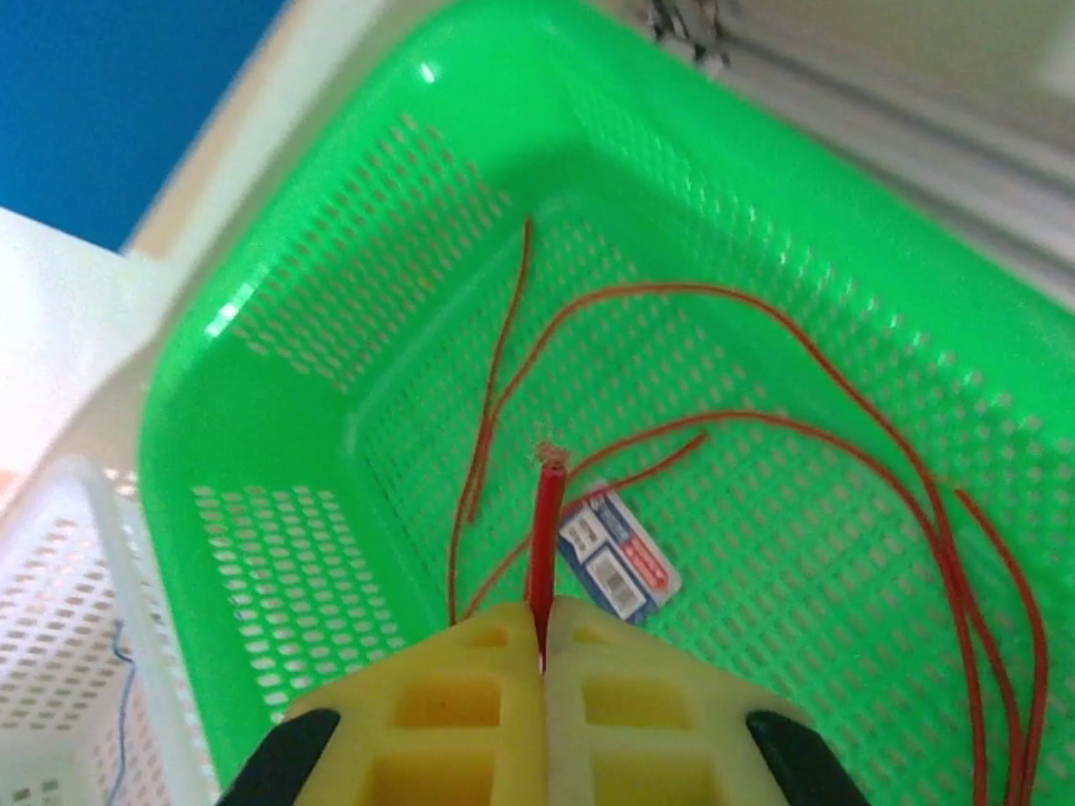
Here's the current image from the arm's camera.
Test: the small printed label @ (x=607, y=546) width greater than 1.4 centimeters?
Yes
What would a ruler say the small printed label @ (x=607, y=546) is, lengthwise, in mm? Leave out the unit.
49
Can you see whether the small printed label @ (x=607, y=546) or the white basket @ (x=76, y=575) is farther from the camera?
white basket
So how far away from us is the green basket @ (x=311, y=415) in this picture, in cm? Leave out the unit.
33.9
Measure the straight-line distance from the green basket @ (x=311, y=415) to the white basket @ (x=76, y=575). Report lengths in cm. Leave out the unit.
15.7
